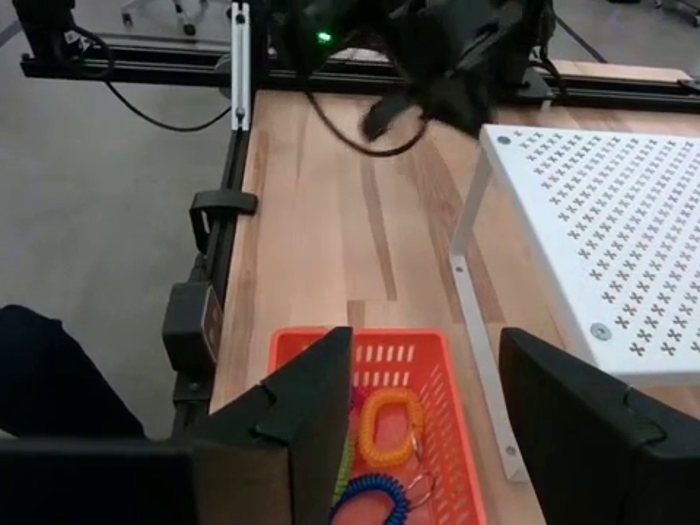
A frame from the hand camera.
Prompt: Would the hand remain short of the orange tray at x=404, y=423 following a 10 centimeters forward move along its axis?
Response: Yep.

Prompt: you need to point at the orange tray at x=404, y=423 - up or down in your camera picture?
Response: Down.

